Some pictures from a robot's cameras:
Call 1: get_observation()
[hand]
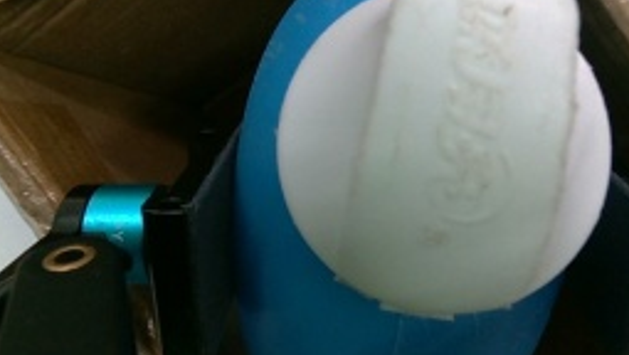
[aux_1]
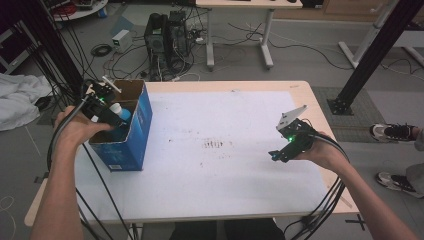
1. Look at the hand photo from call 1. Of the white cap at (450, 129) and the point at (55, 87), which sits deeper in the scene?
point at (55, 87)
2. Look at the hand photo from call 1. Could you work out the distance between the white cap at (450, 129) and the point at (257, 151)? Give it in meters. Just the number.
0.035
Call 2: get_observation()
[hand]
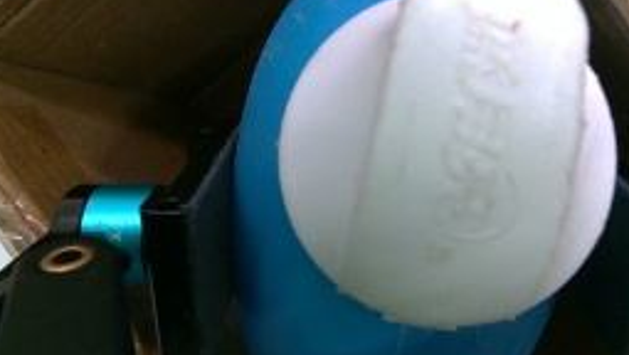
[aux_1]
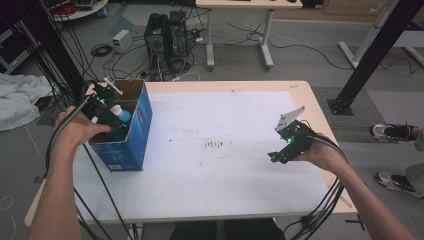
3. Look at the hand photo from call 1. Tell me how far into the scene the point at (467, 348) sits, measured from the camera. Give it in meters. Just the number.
0.083
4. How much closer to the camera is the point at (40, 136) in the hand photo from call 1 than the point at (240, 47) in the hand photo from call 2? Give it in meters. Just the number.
0.119
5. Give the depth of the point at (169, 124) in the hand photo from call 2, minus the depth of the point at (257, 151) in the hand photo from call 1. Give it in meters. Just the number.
0.102
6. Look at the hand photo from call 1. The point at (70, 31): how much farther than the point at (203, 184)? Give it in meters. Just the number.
0.031
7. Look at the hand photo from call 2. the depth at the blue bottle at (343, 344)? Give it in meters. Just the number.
0.084
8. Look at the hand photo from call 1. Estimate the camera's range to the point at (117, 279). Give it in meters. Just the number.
0.067
